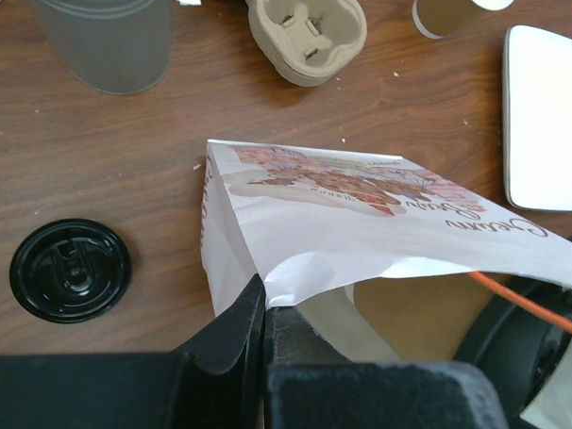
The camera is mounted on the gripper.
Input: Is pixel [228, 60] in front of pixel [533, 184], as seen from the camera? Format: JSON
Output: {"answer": true}
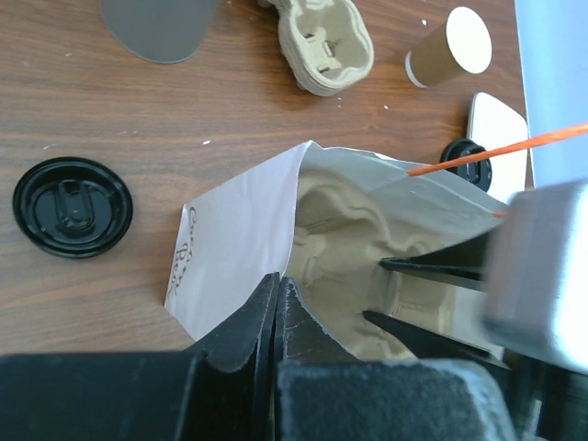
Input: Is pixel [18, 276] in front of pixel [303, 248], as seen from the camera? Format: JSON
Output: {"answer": false}
